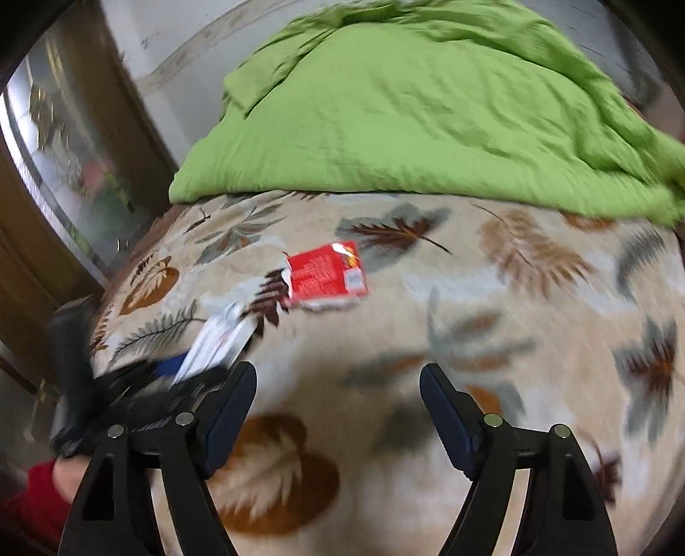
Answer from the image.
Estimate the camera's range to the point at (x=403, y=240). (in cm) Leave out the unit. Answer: 30.1
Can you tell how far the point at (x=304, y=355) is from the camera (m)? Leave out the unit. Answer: 0.239
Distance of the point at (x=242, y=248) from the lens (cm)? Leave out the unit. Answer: 34.9
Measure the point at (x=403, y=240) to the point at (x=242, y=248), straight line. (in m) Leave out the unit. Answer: 0.217
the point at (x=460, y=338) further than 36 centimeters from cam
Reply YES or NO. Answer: NO
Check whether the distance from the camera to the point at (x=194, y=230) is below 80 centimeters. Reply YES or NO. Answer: YES
